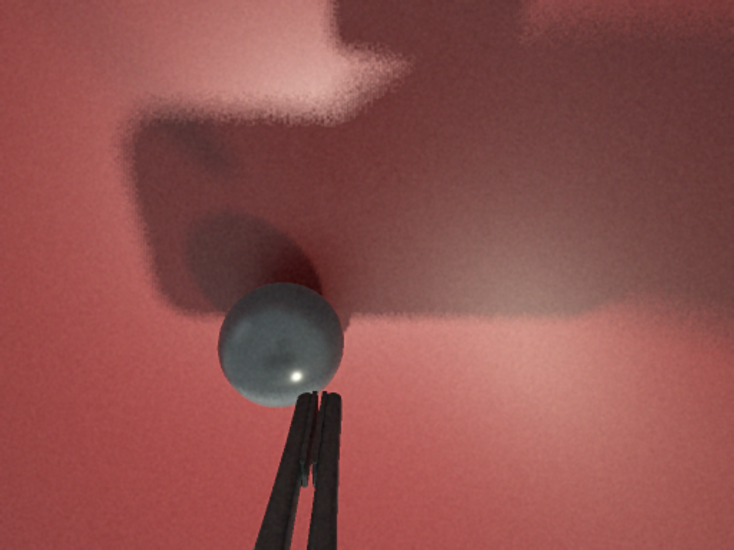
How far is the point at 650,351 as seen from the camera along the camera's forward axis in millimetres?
152

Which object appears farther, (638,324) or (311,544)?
(638,324)

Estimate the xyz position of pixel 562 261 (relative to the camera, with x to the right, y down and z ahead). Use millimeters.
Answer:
(68, -5, 137)

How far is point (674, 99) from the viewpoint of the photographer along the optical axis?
0.12m

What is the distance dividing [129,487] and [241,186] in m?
0.16

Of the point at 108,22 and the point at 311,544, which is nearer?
the point at 311,544

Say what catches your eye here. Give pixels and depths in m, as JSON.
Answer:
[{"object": "ball", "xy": [280, 344], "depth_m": 0.108}]

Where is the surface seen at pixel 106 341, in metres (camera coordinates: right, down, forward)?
(-0.101, 0.026, 0.151)

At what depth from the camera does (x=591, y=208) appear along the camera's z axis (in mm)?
129

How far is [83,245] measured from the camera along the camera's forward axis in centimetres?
13.5

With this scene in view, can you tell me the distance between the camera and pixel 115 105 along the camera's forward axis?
11.6 centimetres

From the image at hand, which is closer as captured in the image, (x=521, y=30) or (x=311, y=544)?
(x=311, y=544)

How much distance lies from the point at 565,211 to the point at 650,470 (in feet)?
0.46

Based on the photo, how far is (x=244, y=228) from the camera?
132 mm

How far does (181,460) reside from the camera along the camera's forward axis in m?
0.18

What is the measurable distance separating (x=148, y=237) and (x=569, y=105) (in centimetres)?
14.1

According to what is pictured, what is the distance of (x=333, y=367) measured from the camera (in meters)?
0.12

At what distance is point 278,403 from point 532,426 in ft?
0.38
